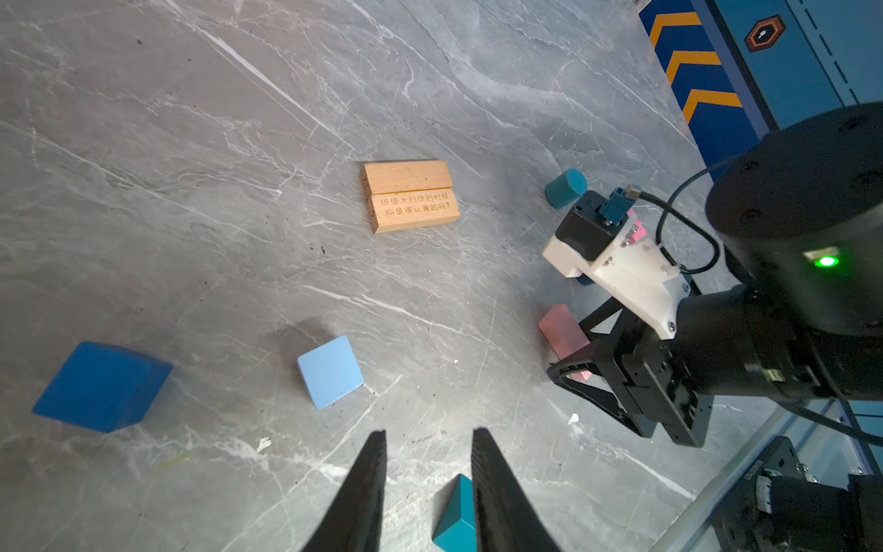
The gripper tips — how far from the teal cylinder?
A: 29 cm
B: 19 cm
A
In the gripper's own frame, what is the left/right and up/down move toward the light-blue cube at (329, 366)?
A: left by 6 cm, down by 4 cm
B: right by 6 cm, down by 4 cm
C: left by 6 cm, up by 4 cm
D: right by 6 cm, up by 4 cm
A
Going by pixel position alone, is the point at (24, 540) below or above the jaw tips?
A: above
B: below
B
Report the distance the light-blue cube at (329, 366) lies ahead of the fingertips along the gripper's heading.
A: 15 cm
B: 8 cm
B
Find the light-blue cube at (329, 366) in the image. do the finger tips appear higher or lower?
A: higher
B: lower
B
